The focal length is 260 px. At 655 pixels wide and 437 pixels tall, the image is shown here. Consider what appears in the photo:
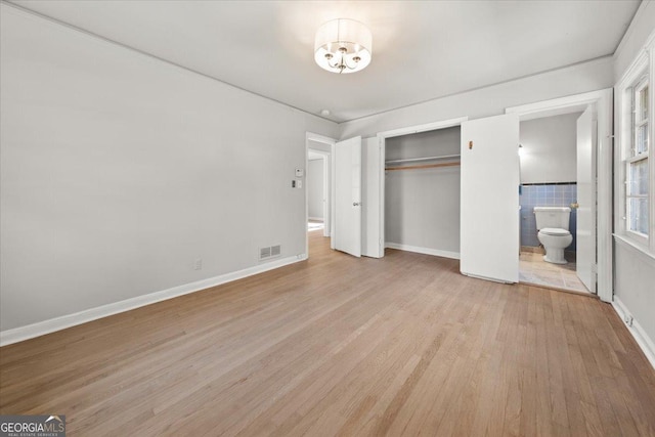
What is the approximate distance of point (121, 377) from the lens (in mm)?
1683

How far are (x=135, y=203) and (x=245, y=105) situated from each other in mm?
1880

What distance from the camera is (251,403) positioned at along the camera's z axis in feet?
4.78

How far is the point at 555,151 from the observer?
15.9ft

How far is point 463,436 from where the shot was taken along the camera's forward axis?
4.07 feet

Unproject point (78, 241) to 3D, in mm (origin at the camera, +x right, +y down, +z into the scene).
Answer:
(-2244, 203, 2377)

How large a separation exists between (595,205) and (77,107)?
5.22 meters

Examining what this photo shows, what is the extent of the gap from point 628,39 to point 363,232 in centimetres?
377

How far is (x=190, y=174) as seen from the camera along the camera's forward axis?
3.12 m

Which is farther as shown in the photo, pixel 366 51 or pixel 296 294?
pixel 296 294

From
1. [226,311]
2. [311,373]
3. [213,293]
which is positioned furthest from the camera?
[213,293]

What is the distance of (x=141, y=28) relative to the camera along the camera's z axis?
7.72 ft

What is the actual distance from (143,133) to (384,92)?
120 inches

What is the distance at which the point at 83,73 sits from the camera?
237 centimetres

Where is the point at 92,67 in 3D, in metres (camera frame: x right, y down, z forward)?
(-2.15, -1.39, 2.42)

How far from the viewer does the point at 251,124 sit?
373 centimetres

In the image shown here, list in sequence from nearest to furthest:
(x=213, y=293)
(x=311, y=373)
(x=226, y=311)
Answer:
1. (x=311, y=373)
2. (x=226, y=311)
3. (x=213, y=293)

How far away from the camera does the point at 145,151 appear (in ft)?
9.03

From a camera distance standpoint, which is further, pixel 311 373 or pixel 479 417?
pixel 311 373

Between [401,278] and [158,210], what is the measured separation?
3.06 metres

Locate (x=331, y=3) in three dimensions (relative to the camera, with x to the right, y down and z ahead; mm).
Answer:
(27, -1636, 2010)

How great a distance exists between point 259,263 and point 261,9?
3.00 metres
